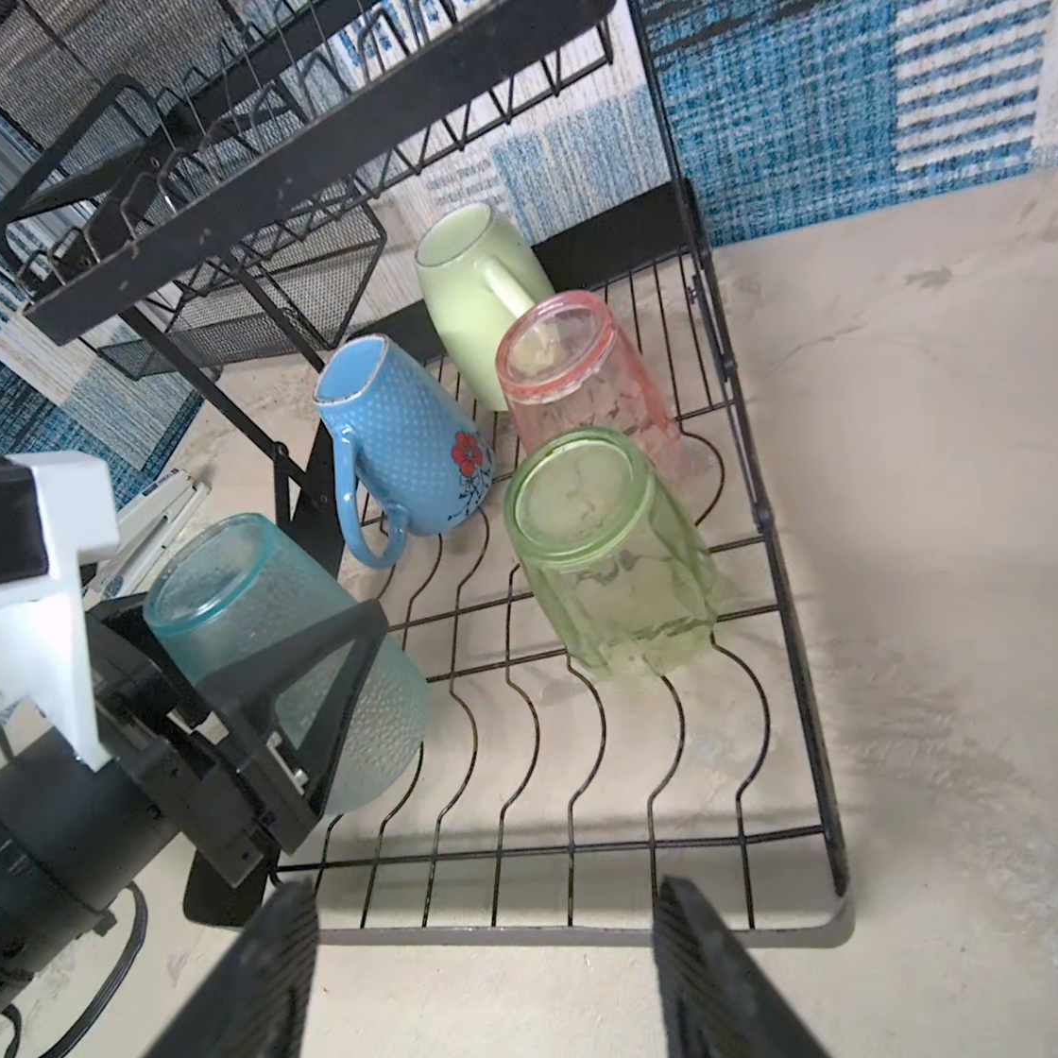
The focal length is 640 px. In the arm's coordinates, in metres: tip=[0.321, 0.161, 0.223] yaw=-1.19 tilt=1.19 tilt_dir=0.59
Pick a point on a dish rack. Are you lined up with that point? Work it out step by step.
Dish rack: pixel (578, 785)
Going straight down, the gripper lands at: (745, 1041)
Gap right in the picture ≈ -0.054 m
Gap up in the picture ≈ 0.098 m
Picture right, in the arm's axes = (cos(yaw), sin(yaw)) = (cos(-1.19), sin(-1.19)) = (0.372, -0.928)
Picture up, in the arm's axes = (-sin(yaw), cos(yaw)) = (0.928, 0.372)
Move = gap right × picture right + gap up × picture up = -0.054 × (0.372, -0.928) + 0.098 × (0.928, 0.372) = (0.071, 0.087) m
New position = tip + move = (0.321, 0.161) + (0.071, 0.087) = (0.392, 0.248) m
Length of the move = √(0.071² + 0.087²) = 0.112 m
Lined up (within 0.02 m)? 0.112 ≥ 0.02, so no
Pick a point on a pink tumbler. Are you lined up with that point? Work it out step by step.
Pink tumbler: pixel (578, 380)
Going straight down, the gripper lands at: (745, 1041)
Gap right in the picture ≈ 0.001 m
Gap up in the picture ≈ 0.236 m
Picture right, in the arm's axes = (cos(yaw), sin(yaw)) = (cos(-1.19), sin(-1.19)) = (0.372, -0.928)
Picture up, in the arm's axes = (-sin(yaw), cos(yaw)) = (0.928, 0.372)
Move = gap right × picture right + gap up × picture up = 0.001 × (0.372, -0.928) + 0.236 × (0.928, 0.372) = (0.219, 0.087) m
New position = tip + move = (0.321, 0.161) + (0.219, 0.087) = (0.540, 0.248) m
Length of the move = √(0.219² + 0.087²) = 0.236 m
Lined up (within 0.02 m)? 0.236 ≥ 0.02, so no
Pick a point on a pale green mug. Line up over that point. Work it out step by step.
Pale green mug: pixel (484, 281)
Going straight down, the gripper lands at: (745, 1041)
Gap right in the picture ≈ -0.045 m
Gap up in the picture ≈ 0.341 m
Picture right, in the arm's axes = (cos(yaw), sin(yaw)) = (cos(-1.19), sin(-1.19)) = (0.372, -0.928)
Picture up, in the arm's axes = (-sin(yaw), cos(yaw)) = (0.928, 0.372)
Move = gap right × picture right + gap up × picture up = -0.045 × (0.372, -0.928) + 0.341 × (0.928, 0.372) = (0.300, 0.169) m
New position = tip + move = (0.321, 0.161) + (0.300, 0.169) = (0.621, 0.330) m
Length of the move = √(0.300² + 0.169²) = 0.344 m
Lined up before moving (within 0.02 m)? 0.344 ≥ 0.02, so no
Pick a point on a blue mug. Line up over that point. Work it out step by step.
Blue mug: pixel (414, 451)
Going straight down, the gripper lands at: (745, 1041)
Gap right in the picture ≈ -0.108 m
Gap up in the picture ≈ 0.264 m
Picture right, in the arm's axes = (cos(yaw), sin(yaw)) = (cos(-1.19), sin(-1.19)) = (0.372, -0.928)
Picture up, in the arm's axes = (-sin(yaw), cos(yaw)) = (0.928, 0.372)
Move = gap right × picture right + gap up × picture up = -0.108 × (0.372, -0.928) + 0.264 × (0.928, 0.372) = (0.205, 0.198) m
New position = tip + move = (0.321, 0.161) + (0.205, 0.198) = (0.526, 0.359) m
Length of the move = √(0.205² + 0.198²) = 0.285 m
Lined up before moving (within 0.02 m)? 0.285 ≥ 0.02, so no
